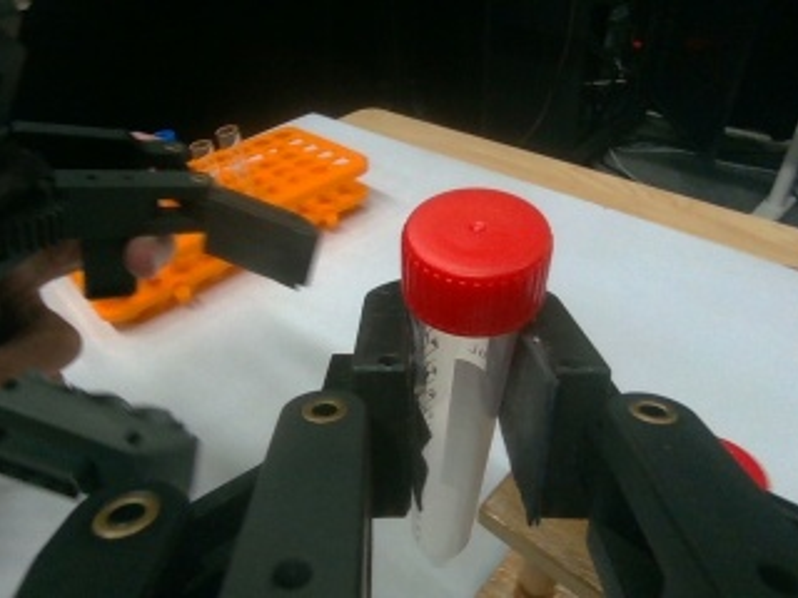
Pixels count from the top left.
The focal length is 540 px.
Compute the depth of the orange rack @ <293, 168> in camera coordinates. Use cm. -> 45.6
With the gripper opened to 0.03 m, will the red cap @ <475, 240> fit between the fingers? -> Yes.
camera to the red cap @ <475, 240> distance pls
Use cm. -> 7.0
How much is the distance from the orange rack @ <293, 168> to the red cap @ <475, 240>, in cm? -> 41.3
